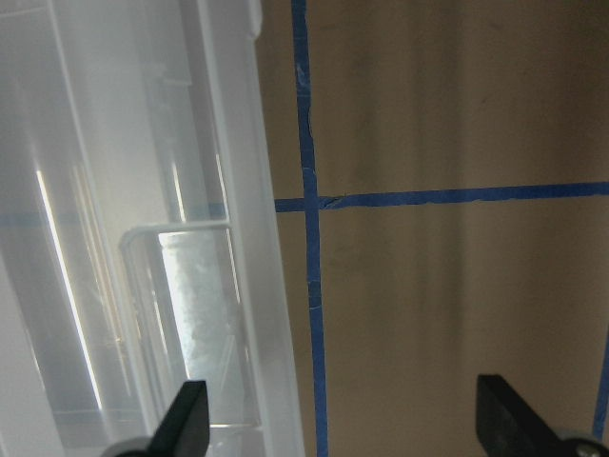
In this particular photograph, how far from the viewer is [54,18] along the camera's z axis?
0.950 feet

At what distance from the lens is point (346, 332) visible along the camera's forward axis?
0.357 meters

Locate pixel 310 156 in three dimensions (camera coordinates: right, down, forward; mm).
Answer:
(3, -52, 318)

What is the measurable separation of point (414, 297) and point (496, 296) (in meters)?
0.064

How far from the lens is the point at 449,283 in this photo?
0.344 meters

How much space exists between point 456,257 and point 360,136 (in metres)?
0.119

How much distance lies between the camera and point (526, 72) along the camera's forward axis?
11.87 inches

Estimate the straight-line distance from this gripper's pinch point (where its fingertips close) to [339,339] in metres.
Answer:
0.201

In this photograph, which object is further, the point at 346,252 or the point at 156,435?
the point at 346,252

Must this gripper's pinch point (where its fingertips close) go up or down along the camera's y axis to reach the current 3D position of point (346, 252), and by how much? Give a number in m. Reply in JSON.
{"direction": "up", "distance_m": 0.039}

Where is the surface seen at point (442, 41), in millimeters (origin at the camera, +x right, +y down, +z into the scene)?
(92, -126, 297)

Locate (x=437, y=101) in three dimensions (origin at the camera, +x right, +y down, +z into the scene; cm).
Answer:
(9.1, -8.8, 30.7)

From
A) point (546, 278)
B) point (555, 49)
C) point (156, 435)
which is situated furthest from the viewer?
point (546, 278)

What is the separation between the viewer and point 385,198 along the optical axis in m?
0.326

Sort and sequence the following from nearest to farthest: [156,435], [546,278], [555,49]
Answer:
[156,435] < [555,49] < [546,278]

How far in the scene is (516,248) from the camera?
336 mm

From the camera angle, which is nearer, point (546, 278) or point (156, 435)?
point (156, 435)

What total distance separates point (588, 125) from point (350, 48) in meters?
0.176

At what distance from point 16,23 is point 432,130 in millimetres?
289

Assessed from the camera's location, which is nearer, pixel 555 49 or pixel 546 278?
pixel 555 49

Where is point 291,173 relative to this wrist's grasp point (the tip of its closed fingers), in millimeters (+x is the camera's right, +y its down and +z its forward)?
(-23, -97, 162)

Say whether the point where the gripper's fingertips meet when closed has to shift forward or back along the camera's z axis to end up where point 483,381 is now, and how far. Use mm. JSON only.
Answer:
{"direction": "back", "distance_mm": 20}

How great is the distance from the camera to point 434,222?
13.03 inches

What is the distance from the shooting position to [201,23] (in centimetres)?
29.3

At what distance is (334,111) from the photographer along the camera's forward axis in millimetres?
310

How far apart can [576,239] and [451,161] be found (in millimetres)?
115
